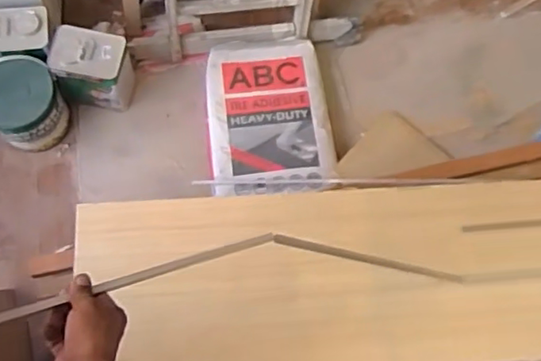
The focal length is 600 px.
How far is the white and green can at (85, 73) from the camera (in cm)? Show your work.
Edges: (47, 59), (135, 78)
True size ≈ 21.3 cm
Size in pixels = √((135 − 47)² + (78 − 59)²) = 90 px
Depth = focal length × true size ÷ size in pixels = 600 × 21.3 ÷ 90 = 142.0 cm
